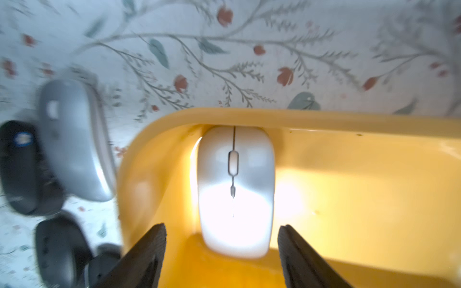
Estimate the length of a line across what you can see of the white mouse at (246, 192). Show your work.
True size ≈ 5.4 cm
Edges: (197, 192), (274, 192)
Apparent size = 274 - 197 = 77 px
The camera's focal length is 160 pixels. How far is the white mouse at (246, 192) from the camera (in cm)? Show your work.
Depth = focal length × true size / apparent size = 160 × 5.4 / 77 = 11.2 cm
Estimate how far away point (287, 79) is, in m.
0.114
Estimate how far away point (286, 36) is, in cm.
10.7
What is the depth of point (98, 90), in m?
0.145
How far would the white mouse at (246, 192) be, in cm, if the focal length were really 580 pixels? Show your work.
Depth = focal length × true size / apparent size = 580 × 5.4 / 77 = 40.7 cm
